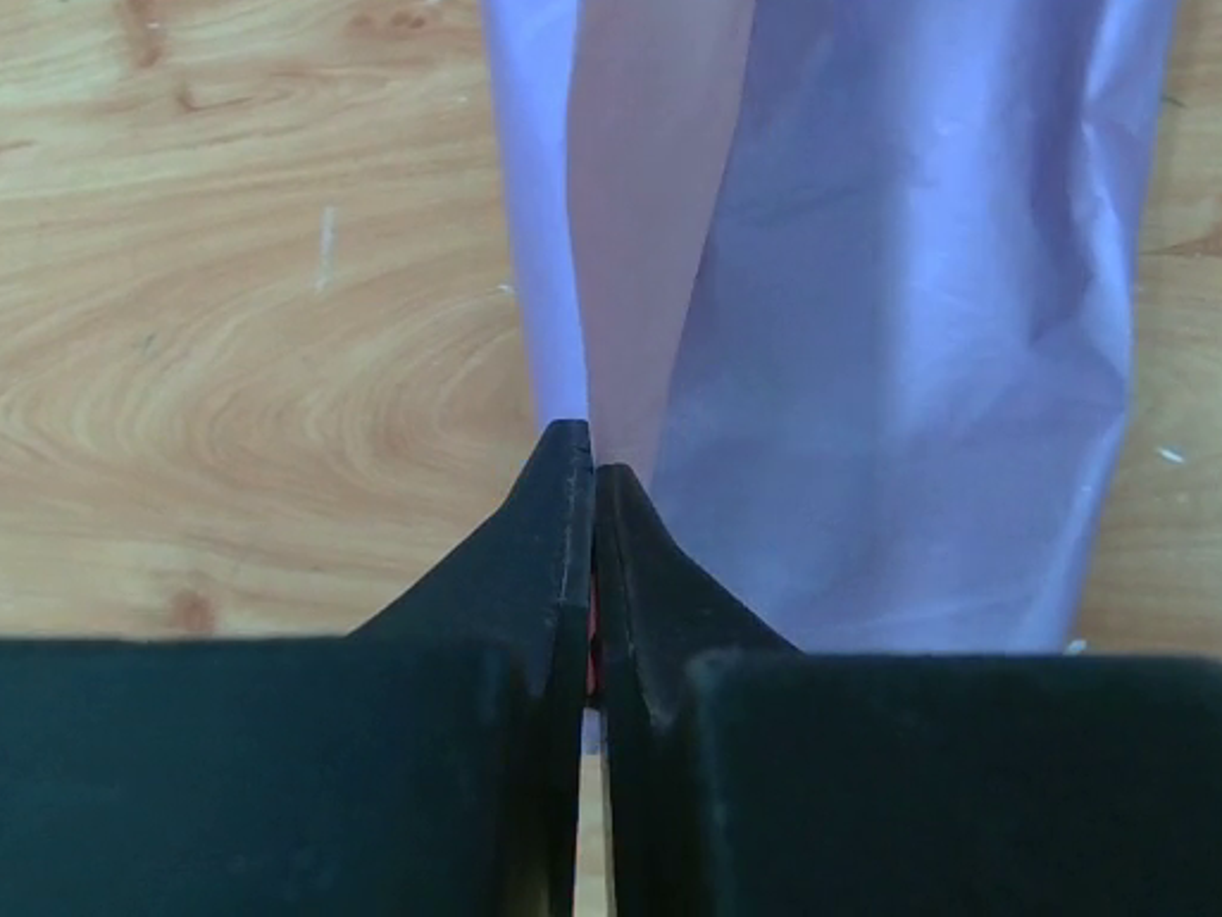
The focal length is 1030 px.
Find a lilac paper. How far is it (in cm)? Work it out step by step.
Position in the image: (877, 422)
Opposite edges: (510, 211), (1137, 211)
Span in the image = 1137 − 510 = 627 px
Physical span ≈ 13.0 cm
Distance = focal length × physical span ÷ span in the image = 1030 × 13.0 ÷ 627 = 21.4 cm
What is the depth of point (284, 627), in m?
0.265
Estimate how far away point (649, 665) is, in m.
0.076
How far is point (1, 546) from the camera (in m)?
0.302
